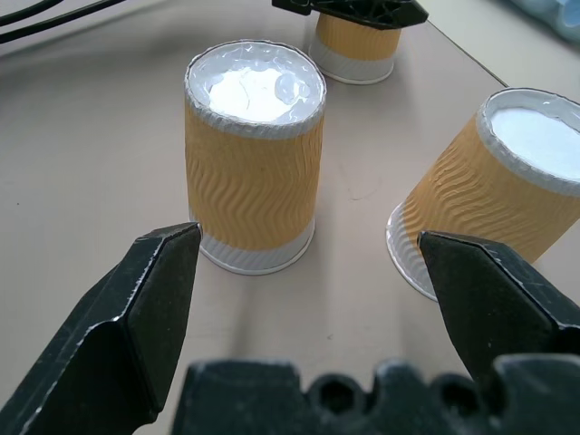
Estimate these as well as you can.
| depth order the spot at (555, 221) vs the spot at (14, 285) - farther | the spot at (14, 285) |
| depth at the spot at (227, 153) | 133 mm |
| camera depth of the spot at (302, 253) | 191 mm |
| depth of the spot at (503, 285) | 69 mm |
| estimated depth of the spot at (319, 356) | 162 mm |
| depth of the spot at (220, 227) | 161 mm |
